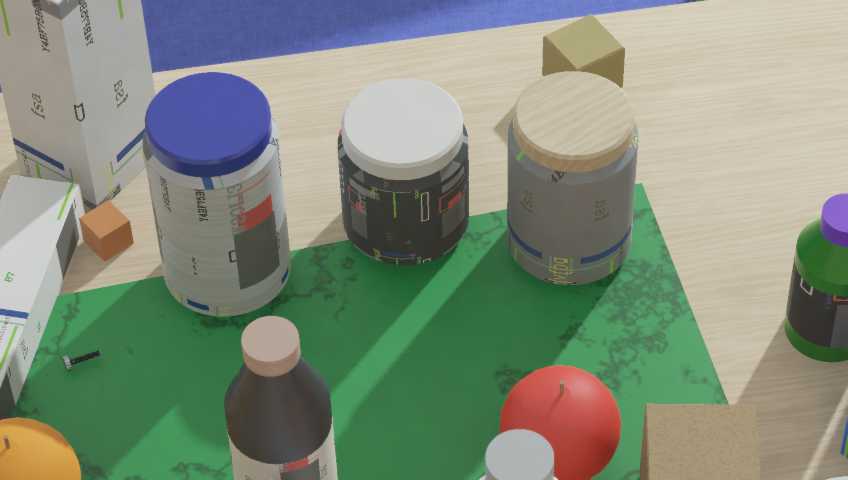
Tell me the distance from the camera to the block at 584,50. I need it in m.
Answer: 1.59
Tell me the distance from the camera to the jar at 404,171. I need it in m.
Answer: 1.45
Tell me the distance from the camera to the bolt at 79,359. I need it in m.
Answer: 1.47
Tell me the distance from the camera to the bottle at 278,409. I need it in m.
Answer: 1.27
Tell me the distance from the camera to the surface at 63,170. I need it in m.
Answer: 1.54
